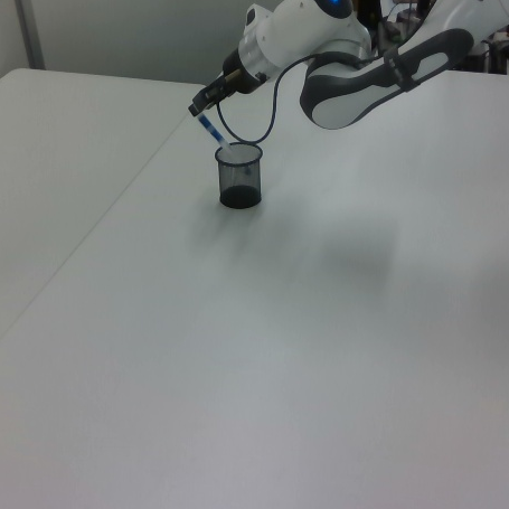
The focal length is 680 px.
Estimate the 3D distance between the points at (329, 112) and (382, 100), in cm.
7.7
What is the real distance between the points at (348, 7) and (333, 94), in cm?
12.8
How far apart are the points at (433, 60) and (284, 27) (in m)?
0.222
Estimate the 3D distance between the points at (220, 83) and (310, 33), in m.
0.205
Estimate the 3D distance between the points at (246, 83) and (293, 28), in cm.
14.9
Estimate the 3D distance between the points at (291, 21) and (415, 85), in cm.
20.3
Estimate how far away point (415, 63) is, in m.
0.941
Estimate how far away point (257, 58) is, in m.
1.078
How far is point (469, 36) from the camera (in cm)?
91.3
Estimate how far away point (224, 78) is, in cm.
115.3
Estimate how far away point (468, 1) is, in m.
0.893
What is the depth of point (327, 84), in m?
1.005
